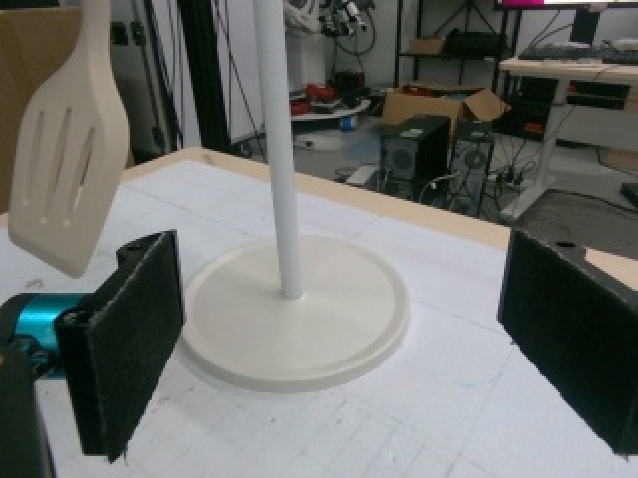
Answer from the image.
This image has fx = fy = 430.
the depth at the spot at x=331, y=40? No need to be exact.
It's about 3.56 m away.
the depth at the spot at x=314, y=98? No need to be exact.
It's about 3.21 m away.
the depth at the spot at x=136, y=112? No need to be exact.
It's about 2.32 m away.
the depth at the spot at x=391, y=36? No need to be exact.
It's about 3.35 m away.
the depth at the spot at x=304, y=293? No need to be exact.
It's about 0.40 m away.
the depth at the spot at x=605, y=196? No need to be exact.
It's about 2.05 m away.
